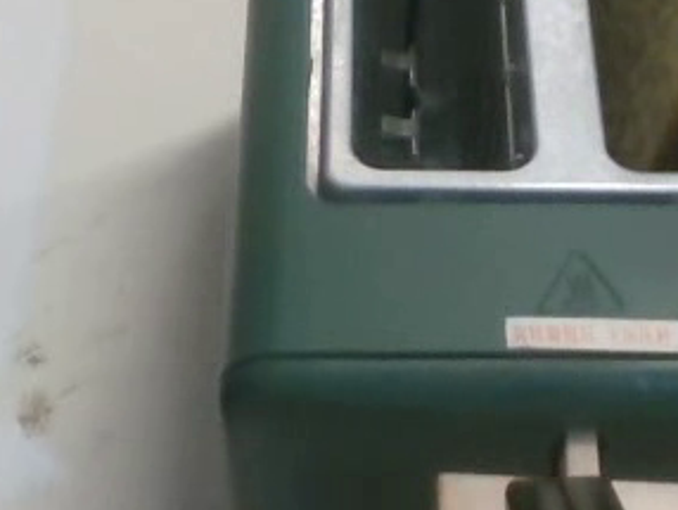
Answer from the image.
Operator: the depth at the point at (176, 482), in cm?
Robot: 40.8 cm
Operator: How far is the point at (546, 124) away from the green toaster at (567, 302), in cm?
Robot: 4.2 cm
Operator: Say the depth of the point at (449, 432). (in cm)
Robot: 25.5 cm
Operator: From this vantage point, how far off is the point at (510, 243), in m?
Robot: 0.262 m
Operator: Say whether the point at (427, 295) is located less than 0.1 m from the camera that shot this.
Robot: no
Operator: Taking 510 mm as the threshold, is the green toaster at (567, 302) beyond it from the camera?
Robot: no
